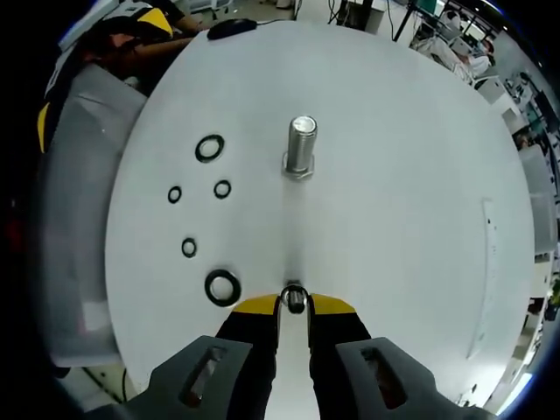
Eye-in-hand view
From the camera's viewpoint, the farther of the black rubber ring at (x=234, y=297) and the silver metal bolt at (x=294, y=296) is the black rubber ring.
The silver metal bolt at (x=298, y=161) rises 6.6 centimeters from the table.
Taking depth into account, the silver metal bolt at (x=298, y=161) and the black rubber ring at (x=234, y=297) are 13.1 centimeters apart.
